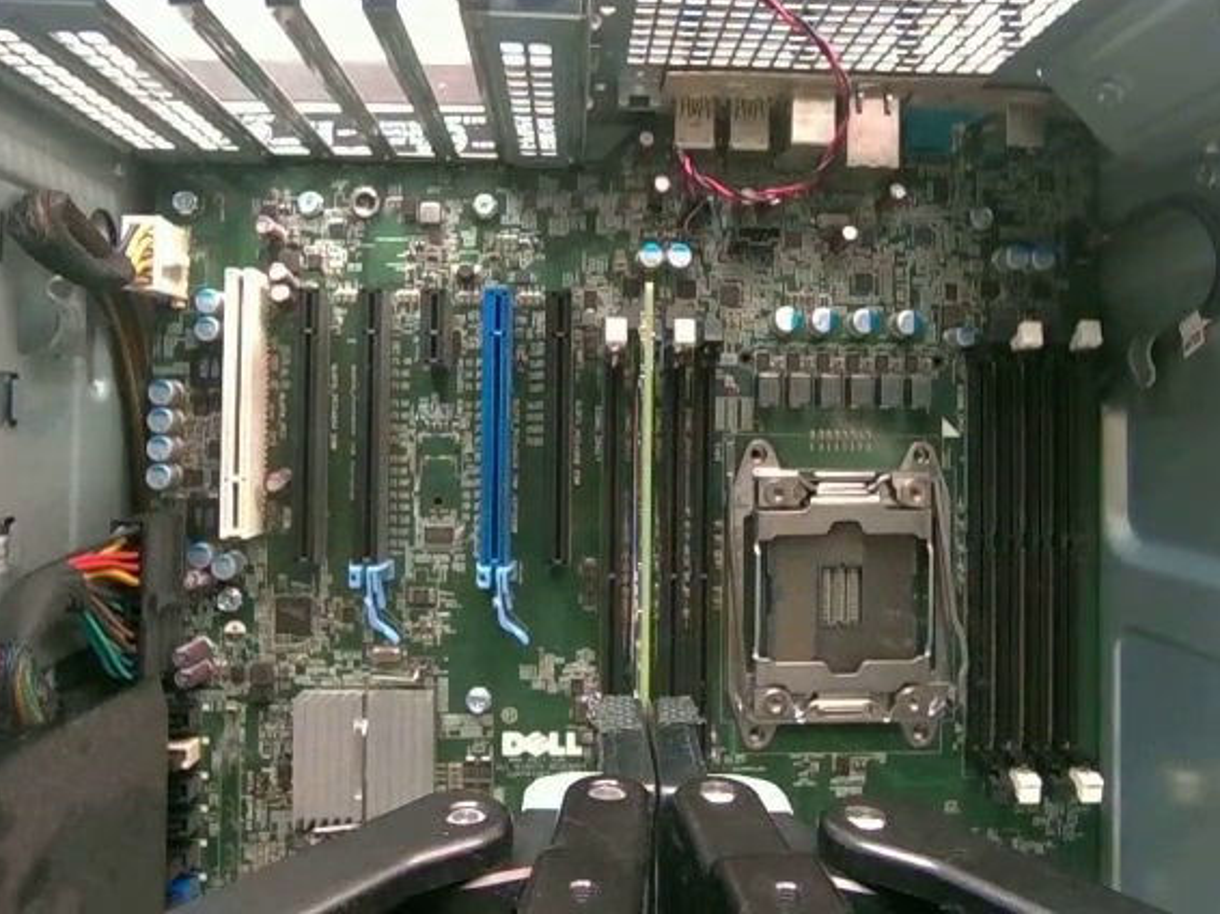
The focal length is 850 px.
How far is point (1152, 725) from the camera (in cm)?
26.5
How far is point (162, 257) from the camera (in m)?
0.263
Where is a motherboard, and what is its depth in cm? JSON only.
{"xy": [529, 445], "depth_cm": 28.5}
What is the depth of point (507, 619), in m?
0.272
